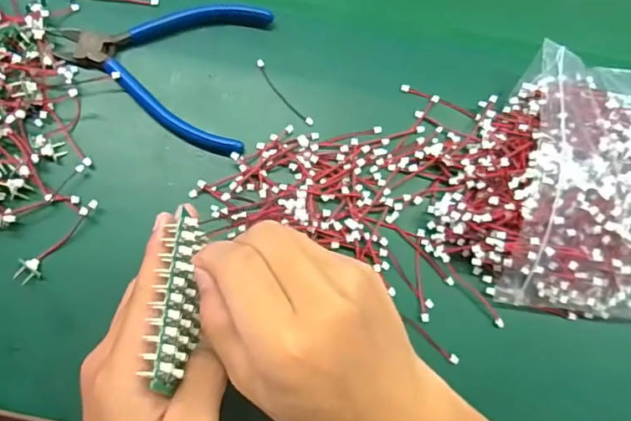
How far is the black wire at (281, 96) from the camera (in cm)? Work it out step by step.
Opposite edges: (256, 62), (310, 127)
Real span parallel to the image plane ≈ 5.7 cm
Span in the image = √((310 - 256)² + (127 - 62)²) = 85 px
Focal length ≈ 520 px
Depth = focal length · real span / span in the image = 520 · 5.7 / 85 = 34.9 cm
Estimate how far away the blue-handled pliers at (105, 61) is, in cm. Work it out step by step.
Opposite edges: (56, 33), (242, 153)
Real span parallel to the image plane ≈ 15.0 cm
Span in the image = √((242 - 56)² + (153 - 33)²) = 221 px
Depth = focal length · real span / span in the image = 520 · 15.0 / 221 = 35.3 cm
